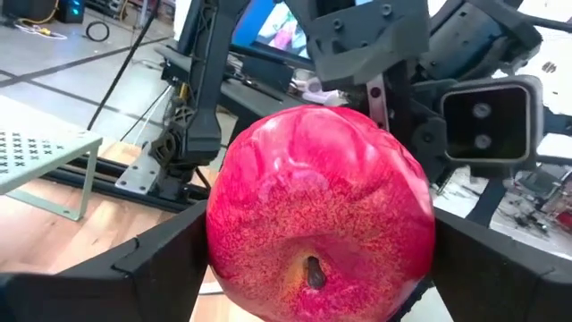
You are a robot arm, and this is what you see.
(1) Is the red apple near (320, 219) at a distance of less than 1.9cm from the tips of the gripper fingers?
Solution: nope
